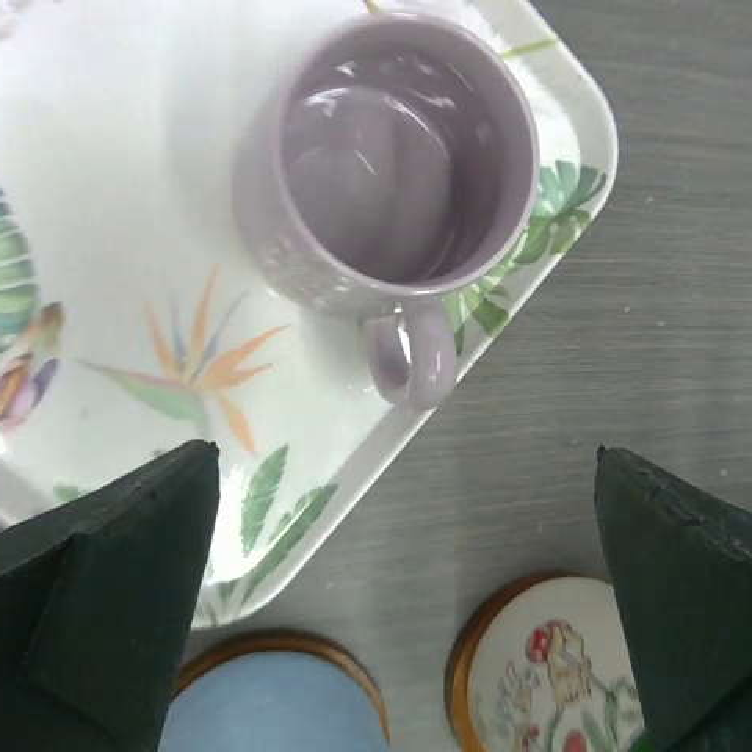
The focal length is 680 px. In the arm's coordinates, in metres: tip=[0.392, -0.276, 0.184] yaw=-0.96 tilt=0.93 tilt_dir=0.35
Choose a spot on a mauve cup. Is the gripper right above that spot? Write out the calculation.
Mauve cup: pixel (386, 157)
Where the gripper would land: (297, 427)
Error right in the image ≈ 0.037 m
Error up in the image ≈ 0.118 m
Image right, in the arm's axes = (cos(yaw), sin(yaw)) = (cos(-0.96), sin(-0.96)) = (0.574, -0.819)
Image up, in the arm's axes = (-sin(yaw), cos(yaw)) = (0.819, 0.574)
Move = error right × image right + error up × image up = 0.037 × (0.574, -0.819) + 0.118 × (0.819, 0.574) = (0.118, 0.037) m
Goal = tip + move = (0.392, -0.276) + (0.118, 0.037) = (0.510, -0.239) m
Length of the move = √(0.118² + 0.037²) = 0.124 m
Lined up (within 0.02 m)? 0.124 ≥ 0.02, so no
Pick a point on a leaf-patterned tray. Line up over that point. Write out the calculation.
Leaf-patterned tray: pixel (13, 301)
Where the gripper would land: (297, 427)
Error right in the image ≈ -0.110 m
Error up in the image ≈ 0.050 m
Image right, in the arm's axes = (cos(yaw), sin(yaw)) = (cos(-0.96), sin(-0.96)) = (0.574, -0.819)
Image up, in the arm's axes = (-sin(yaw), cos(yaw)) = (0.819, 0.574)
Move = error right × image right + error up × image up = -0.110 × (0.574, -0.819) + 0.050 × (0.819, 0.574) = (-0.022, 0.119) m
Goal = tip + move = (0.392, -0.276) + (-0.022, 0.119) = (0.370, -0.157) m
Length of the move = √((-0.022)² + 0.119²) = 0.121 m
Lined up already (within 0.02 m)? 0.121 ≥ 0.02, so no
